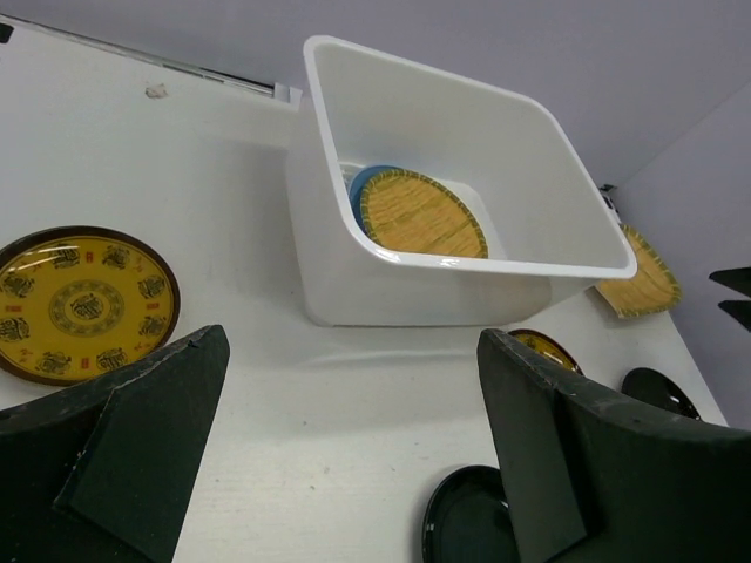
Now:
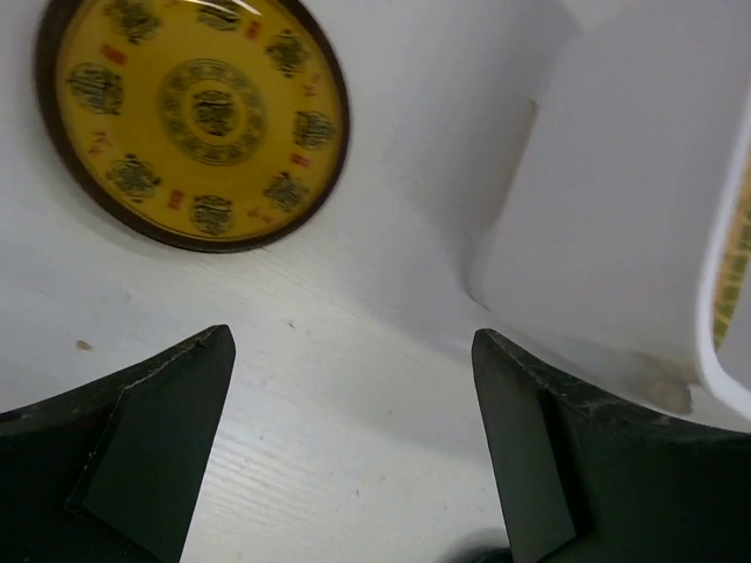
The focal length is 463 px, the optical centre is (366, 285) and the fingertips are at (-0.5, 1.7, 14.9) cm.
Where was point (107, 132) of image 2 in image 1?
[26, 348]
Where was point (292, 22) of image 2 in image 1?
[109, 241]
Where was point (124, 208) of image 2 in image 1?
[54, 380]
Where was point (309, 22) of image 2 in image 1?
[118, 236]
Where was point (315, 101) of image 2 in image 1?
[145, 272]
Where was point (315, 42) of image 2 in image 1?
[127, 243]
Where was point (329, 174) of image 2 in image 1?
[172, 303]
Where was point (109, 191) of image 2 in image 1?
[42, 375]
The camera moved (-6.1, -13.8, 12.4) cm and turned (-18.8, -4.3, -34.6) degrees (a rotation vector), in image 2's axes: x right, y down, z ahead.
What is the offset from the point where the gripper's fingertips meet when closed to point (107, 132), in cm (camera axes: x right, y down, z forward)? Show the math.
Same point in image 1: (26, 348)
Lens distortion: small
Without the rotation = (26, 348) rotated by (18.8, 4.3, 34.6) degrees = (121, 2)
Disparity in y = 2 − 132 = -130 px
Pixels from centre = 2 − 285 = -283 px
Depth = (focal length × move down − pixels from centre × move ahead) ÷ disparity = (463 × (-13.8) − (-283) × 12.4) ÷ (-130) = (-6389.4 − (-3509.2)) ÷ (-130) = -2880.2 ÷ (-130) = 22.2 cm
Right of the camera ≈ -12.6 cm
Down from the camera ≈ -7.5 cm
From the fingertips = (right, down, depth) − fingertips = (-12.6, -7.5, 22.2) − (-0.5, 1.7, 14.9) = (-12.1, -9.2, 7.3) cm
Between the fingers? no
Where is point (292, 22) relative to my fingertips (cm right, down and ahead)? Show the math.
Same point in image 1: (109, 241)
Lens distortion: small
Without the rotation = (109, 241) rotated by (18.8, 4.3, 34.6) degrees = (243, -60)
Disparity in y = -60 − 22 = -82 px
Pixels from centre = -60 − 285 = -345 px
Depth = (focal length × move down − pixels from centre × move ahead) ÷ disparity = (463 × (-13.8) − (-345) × 12.4) ÷ (-82) = (-6389.4 − (-4278)) ÷ (-82) = -2111.4 ÷ (-82) = 25.7 cm
Right of the camera ≈ -4.2 cm
Down from the camera ≈ -14.8 cm
From the fingertips = (right, down, depth) − fingertips = (-4.2, -14.8, 25.7) − (-0.5, 1.7, 14.9) = (-3.7, -16.5, 10.8) cm
Between the fingers? no
